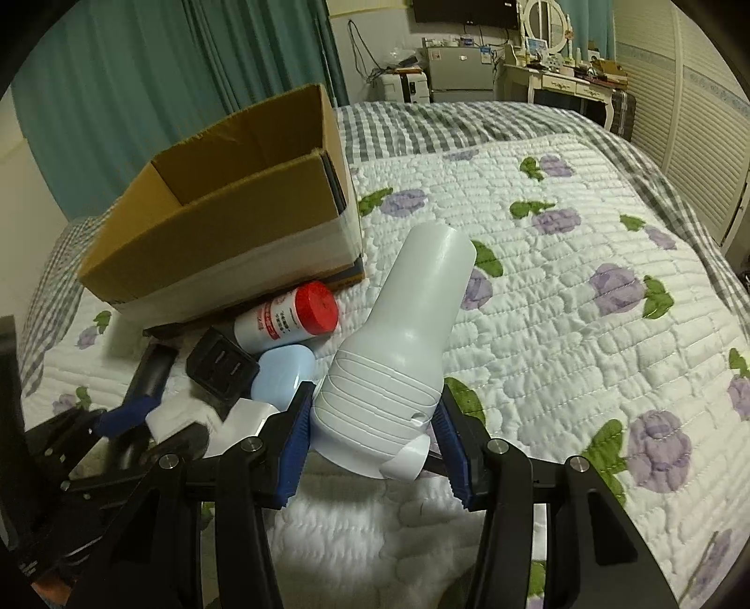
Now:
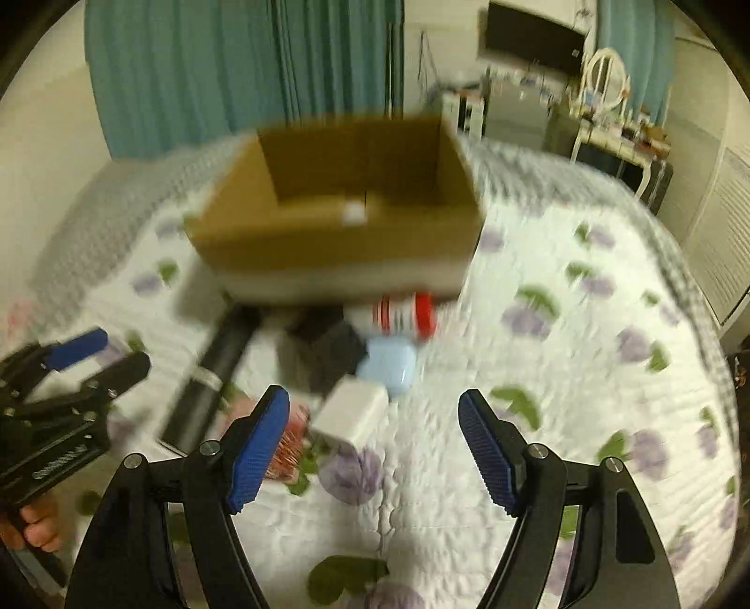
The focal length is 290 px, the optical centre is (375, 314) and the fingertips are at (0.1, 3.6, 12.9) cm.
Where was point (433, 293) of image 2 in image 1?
[323, 278]
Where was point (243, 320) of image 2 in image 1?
[157, 352]
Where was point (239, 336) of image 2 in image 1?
[155, 370]
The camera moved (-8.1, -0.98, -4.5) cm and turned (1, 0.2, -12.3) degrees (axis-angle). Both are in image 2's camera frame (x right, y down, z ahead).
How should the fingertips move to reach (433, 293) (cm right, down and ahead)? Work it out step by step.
Match in image 1: (323, 278)
Lens distortion: small
With the camera's turn undone = (323, 278) rotated by (-1, -0.2, 12.3) degrees = (330, 273)
Disparity in x = 330 − 433 = -103 px
Pixels from centre = 330 − 375 = -45 px
Depth = (focal length × move right − pixels from centre × move ahead) ÷ disparity = (290 × (-8.1) − (-45) × (-4.5)) ÷ (-103) = (-2349 − 202.5) ÷ (-103) = -2551.5 ÷ (-103) = 24.8 cm
Right of the camera = (x − centre x) × depth ÷ focal length = (433 − 375) × 24.8 ÷ 290 = 5.0 cm
Down from the camera = (y − centre y) × depth ÷ focal length = (293 − 314) × 24.8 ÷ 290 = -1.8 cm
From the fingertips = (right, down, depth) − fingertips = (5.0, -1.8, 24.8) − (0.1, 3.6, 12.9) = (4.9, -5.4, 11.9) cm
Is that point where the fingertips would close? no
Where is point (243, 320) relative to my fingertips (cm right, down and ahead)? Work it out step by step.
Match in image 1: (157, 352)
Lens distortion: too large to triangulate
Depth ≈ 25.8 cm
Right of the camera ≈ -12.7 cm
Down from the camera ≈ 0.5 cm
From the fingertips = (right, down, depth) − fingertips = (-12.7, 0.5, 25.8) − (0.1, 3.6, 12.9) = (-12.8, -3.1, 12.9) cm
Is that point where the fingertips would close? no
